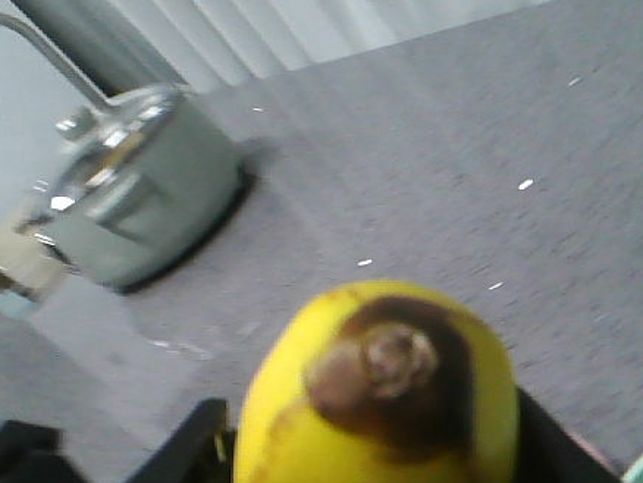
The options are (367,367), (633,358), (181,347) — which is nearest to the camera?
(367,367)

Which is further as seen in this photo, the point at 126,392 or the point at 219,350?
the point at 126,392

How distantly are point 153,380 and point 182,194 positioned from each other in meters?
0.236

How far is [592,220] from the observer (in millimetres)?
476

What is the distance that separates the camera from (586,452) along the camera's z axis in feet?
0.288

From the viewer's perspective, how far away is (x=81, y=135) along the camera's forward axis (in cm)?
96.5

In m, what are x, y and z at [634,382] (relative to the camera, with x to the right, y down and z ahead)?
(0.162, 0.073, 0.370)

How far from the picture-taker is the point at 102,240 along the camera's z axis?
0.859 m

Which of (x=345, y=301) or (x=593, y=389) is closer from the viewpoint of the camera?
(x=345, y=301)

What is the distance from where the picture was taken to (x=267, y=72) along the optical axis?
4.056 ft

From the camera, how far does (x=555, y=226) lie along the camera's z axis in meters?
0.495

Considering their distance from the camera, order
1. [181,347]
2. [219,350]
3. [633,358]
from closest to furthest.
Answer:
[633,358], [219,350], [181,347]

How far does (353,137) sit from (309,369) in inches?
29.76

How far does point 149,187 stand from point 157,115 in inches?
3.61

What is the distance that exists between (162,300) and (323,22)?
452 mm

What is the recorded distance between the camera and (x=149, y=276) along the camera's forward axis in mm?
905

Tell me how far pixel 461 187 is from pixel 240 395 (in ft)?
0.838

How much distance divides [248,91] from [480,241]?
31.50 inches

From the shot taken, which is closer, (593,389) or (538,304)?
(593,389)

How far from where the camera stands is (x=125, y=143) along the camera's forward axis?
2.854 ft

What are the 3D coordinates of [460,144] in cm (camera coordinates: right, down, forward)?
(12.7, -8.9, 66.0)

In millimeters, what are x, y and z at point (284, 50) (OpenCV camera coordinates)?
(-58, -300, 1147)

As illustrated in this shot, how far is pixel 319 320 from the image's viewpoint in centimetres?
8.7
